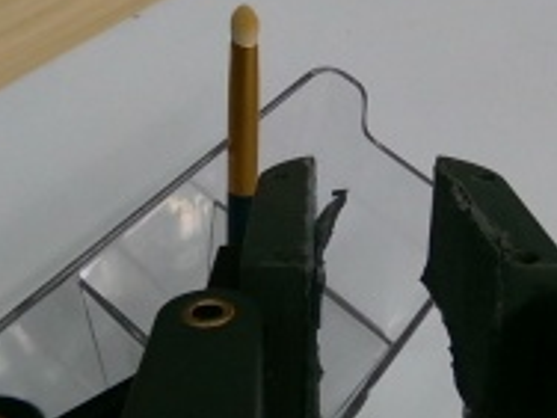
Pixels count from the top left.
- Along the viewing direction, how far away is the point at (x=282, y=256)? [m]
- 0.079 meters.
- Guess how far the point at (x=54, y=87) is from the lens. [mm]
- 285 millimeters.
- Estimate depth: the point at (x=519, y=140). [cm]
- 30.5 centimeters.
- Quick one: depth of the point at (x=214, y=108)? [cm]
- 29.1 centimeters.
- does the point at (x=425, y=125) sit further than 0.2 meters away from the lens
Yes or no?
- Yes.
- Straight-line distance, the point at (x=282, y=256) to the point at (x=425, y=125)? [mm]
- 238 millimeters.
